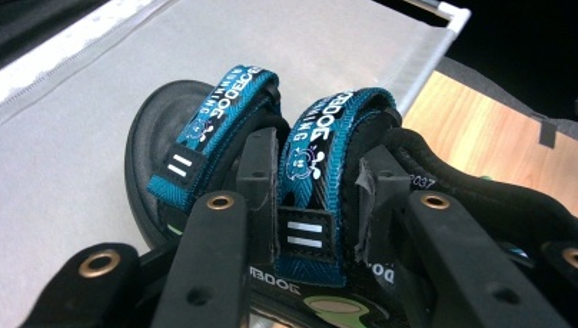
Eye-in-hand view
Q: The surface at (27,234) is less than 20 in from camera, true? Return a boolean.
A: True
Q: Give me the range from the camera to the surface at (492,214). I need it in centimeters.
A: 9.0 cm
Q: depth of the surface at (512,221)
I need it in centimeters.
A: 8.7 cm
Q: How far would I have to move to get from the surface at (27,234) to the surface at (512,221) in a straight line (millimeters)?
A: 247 mm
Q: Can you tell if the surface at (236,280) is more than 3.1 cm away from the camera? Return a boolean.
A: True
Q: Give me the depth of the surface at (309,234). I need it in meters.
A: 0.092 m
